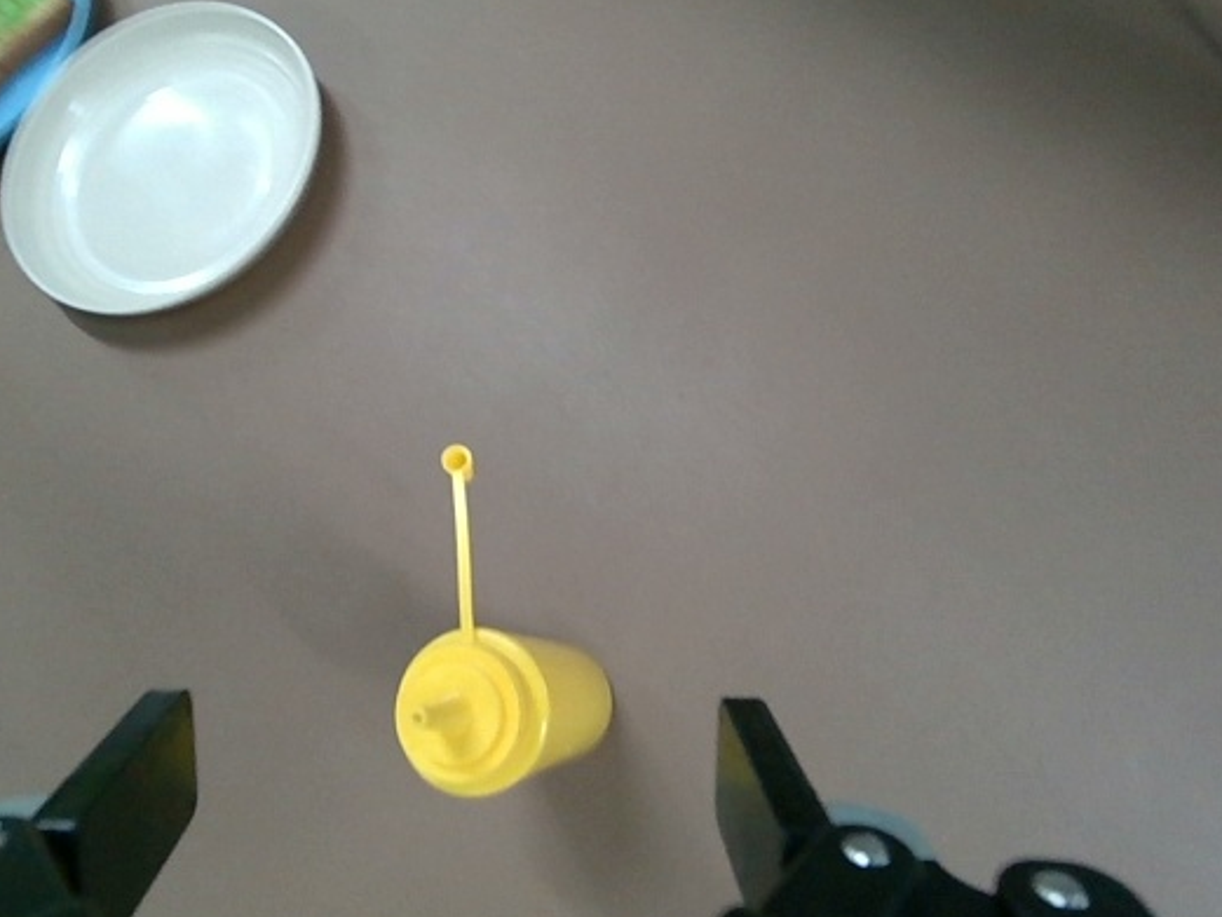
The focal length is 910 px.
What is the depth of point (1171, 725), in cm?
34.0
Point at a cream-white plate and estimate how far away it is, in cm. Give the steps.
Position in the image: (160, 160)
Edge pixels: (38, 284), (286, 35)
Size in the image = sqrt((286 - 38)^2 + (284 - 35)^2) = 351 px
True size: about 19.8 cm
Distance from the camera = focal length * true size / size in the image = 910 * 19.8 / 351 = 51.3 cm
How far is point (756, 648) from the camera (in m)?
0.382
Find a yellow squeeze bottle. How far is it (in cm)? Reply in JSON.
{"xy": [496, 707], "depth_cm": 25.3}
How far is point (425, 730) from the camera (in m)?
0.255
